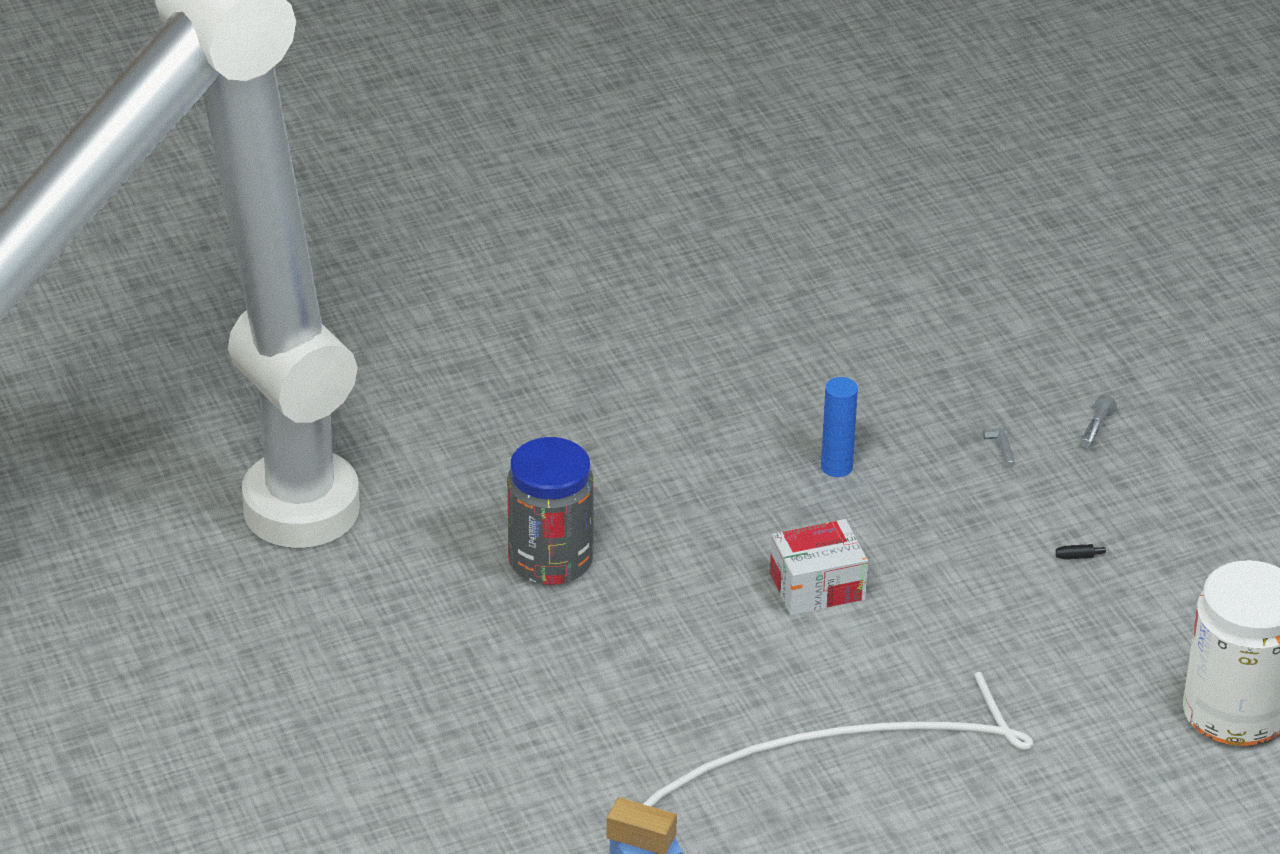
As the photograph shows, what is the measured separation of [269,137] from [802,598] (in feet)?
1.946

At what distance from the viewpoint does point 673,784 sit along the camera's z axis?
2.965 m

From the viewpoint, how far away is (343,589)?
3142mm

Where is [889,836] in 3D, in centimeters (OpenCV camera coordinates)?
(19.4, 31.9, 293.3)

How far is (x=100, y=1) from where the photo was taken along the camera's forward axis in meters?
3.807

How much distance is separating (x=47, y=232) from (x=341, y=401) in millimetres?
377

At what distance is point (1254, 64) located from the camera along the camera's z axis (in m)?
3.748

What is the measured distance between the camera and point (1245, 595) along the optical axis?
2954mm

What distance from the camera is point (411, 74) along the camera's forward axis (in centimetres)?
371.6

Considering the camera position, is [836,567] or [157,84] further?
[836,567]

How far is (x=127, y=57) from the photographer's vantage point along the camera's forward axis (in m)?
3.732

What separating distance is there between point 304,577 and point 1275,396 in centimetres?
88.3

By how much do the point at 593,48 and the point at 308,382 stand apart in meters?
0.795

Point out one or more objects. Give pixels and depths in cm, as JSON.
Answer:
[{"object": "cylinder", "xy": [839, 426], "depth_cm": 322.2}, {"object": "jar", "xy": [1236, 656], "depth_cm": 294.7}]

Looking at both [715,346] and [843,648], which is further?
[715,346]

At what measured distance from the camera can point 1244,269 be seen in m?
3.492

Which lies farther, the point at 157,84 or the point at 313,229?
the point at 313,229

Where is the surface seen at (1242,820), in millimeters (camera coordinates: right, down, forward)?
(472, 309, 2951)
